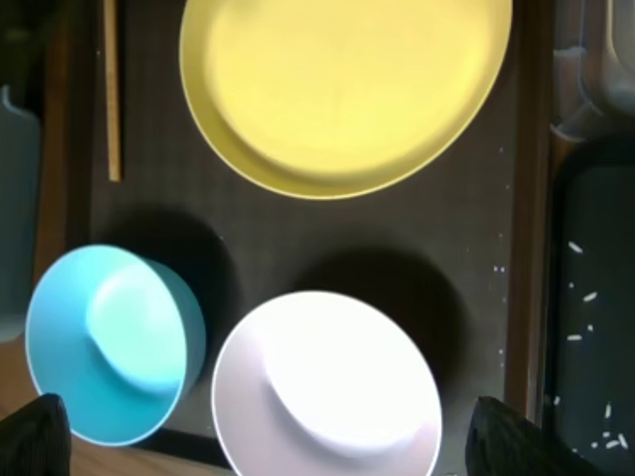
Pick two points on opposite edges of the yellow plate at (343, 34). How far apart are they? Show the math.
Actual size ≈ 18.1 cm
Opposite edges: (182, 68), (498, 68)
Size in the image = 498 - 182 = 316 px
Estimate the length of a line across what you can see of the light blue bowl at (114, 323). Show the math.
Actual size ≈ 11.5 cm
Opposite edges: (37, 286), (181, 396)
Size in the image = sqrt((181 - 37)^2 + (396 - 286)^2) = 181 px
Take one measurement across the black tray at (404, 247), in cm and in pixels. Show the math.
Actual size ≈ 27.2 cm
Opposite edges: (89, 213), (511, 237)
Size in the image = sqrt((511 - 89)^2 + (237 - 213)^2) = 423 px
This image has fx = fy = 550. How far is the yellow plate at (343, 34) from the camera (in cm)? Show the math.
Distance = focal length * actual size / size in the image = 550 * 18.1 / 316 = 31.5 cm
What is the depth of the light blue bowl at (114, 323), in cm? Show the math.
Distance = focal length * actual size / size in the image = 550 * 11.5 / 181 = 34.9 cm
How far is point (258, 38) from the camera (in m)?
0.336
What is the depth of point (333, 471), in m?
0.304
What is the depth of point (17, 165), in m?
0.394
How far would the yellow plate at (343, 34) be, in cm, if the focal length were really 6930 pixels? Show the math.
Distance = focal length * actual size / size in the image = 6930 * 18.1 / 316 = 396.9 cm
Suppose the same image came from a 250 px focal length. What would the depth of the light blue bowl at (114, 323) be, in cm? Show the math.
Distance = focal length * actual size / size in the image = 250 * 11.5 / 181 = 15.9 cm
